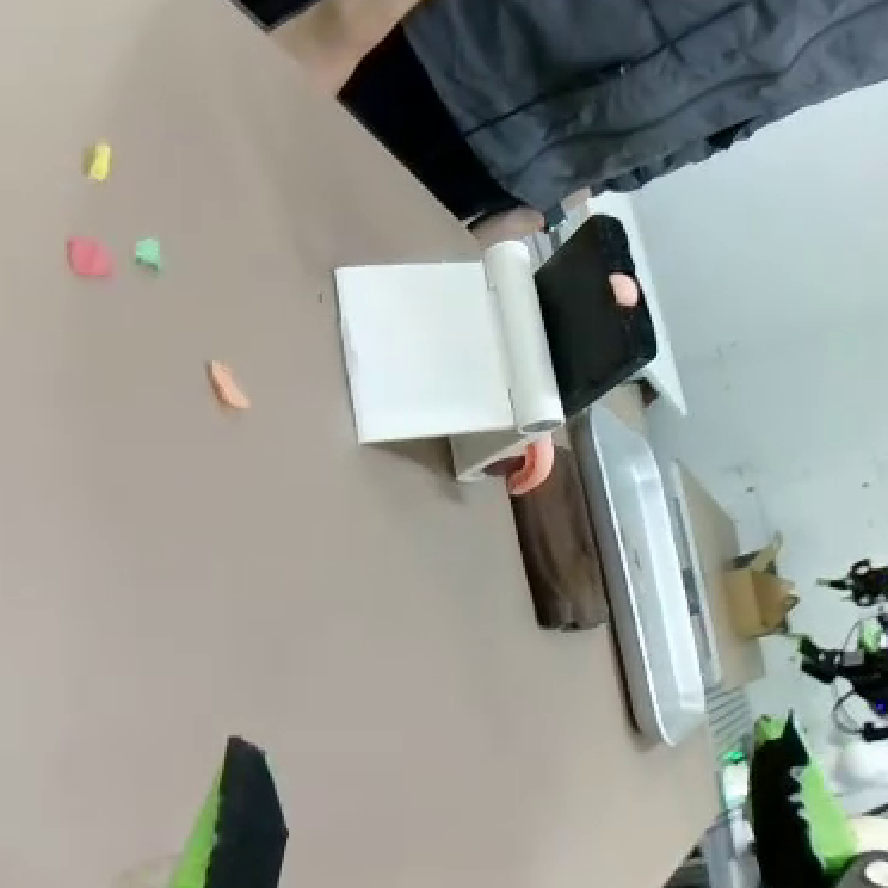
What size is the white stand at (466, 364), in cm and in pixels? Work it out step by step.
Actual size ≈ 10.8 cm
Opposite edges: (350, 383), (548, 352)
Size in pixels = √((548 − 350)² + (383 − 352)²) = 200 px
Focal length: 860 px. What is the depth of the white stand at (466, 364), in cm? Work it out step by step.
Depth = focal length × actual size ÷ size in pixels = 860 × 10.8 ÷ 200 = 46.4 cm
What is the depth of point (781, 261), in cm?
343.7
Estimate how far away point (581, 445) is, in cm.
85.8
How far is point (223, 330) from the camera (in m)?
0.355
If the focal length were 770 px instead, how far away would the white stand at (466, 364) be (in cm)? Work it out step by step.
Depth = focal length × actual size ÷ size in pixels = 770 × 10.8 ÷ 200 = 41.6 cm
